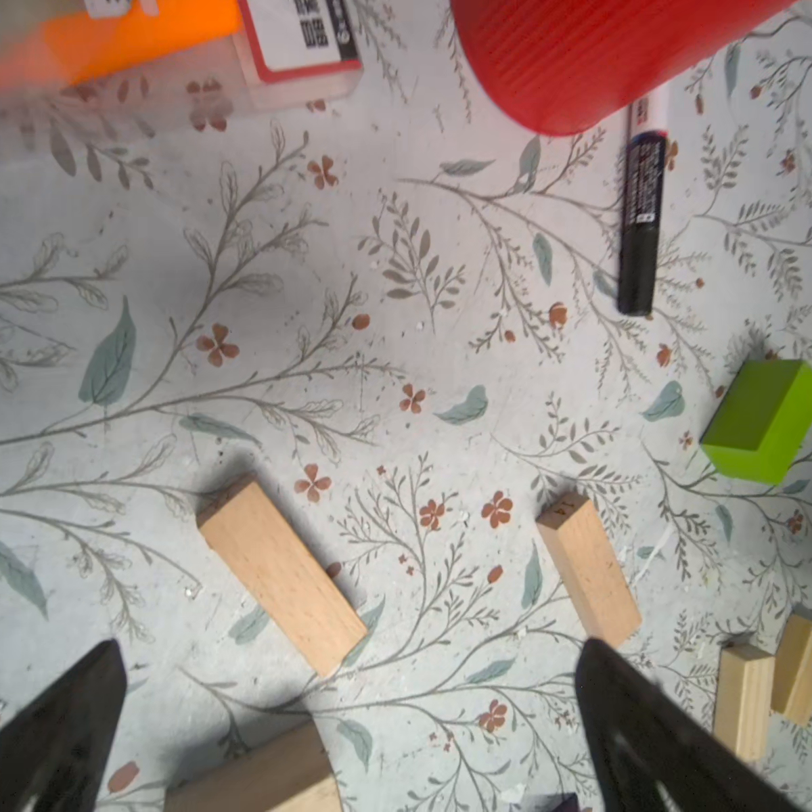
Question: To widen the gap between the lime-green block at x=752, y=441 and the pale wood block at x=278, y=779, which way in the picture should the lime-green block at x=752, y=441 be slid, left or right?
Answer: right

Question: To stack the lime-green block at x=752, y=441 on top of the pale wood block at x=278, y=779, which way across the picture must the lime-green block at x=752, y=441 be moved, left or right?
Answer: left

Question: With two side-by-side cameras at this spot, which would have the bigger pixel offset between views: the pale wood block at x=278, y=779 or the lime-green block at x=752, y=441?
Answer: the pale wood block

